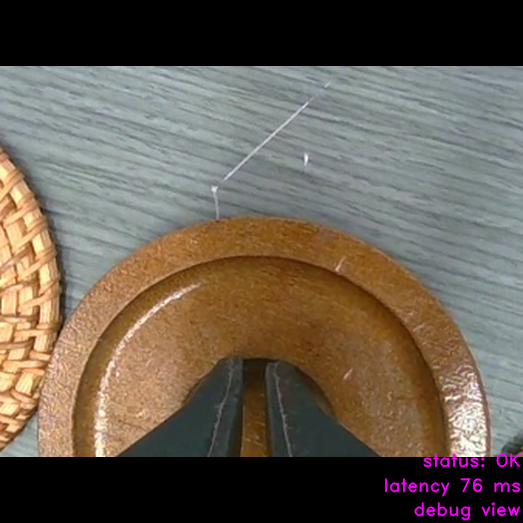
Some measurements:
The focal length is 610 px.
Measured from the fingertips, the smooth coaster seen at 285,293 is 2.1cm away.
